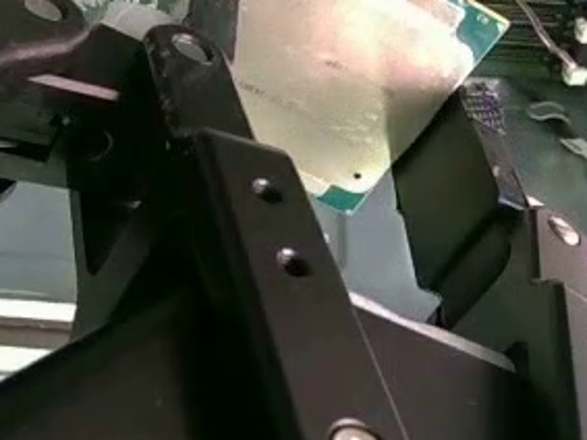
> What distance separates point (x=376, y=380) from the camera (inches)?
2.9 inches.
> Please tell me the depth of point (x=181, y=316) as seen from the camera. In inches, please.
3.1 inches.
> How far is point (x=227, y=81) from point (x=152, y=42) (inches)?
0.5 inches.
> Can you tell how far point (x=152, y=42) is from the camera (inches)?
4.4 inches.
